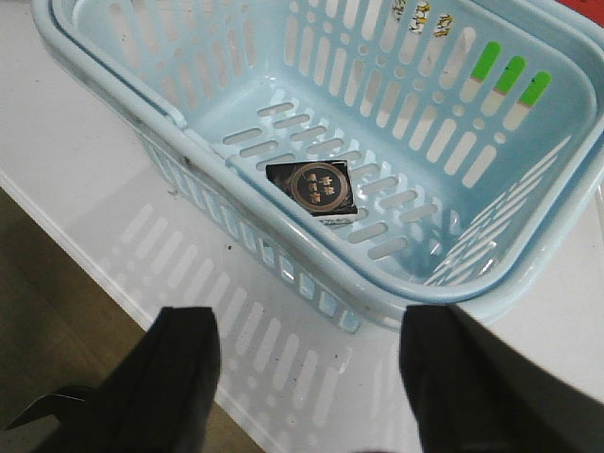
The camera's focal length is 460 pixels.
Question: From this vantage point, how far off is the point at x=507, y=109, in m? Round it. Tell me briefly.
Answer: I'd estimate 0.33 metres.

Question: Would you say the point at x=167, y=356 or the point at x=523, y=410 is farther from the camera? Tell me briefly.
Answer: The point at x=167, y=356 is further away.

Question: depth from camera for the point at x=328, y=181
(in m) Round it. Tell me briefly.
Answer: Roughly 0.40 metres from the viewpoint.

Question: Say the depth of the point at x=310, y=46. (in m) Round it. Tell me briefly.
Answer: 0.43 metres from the camera.

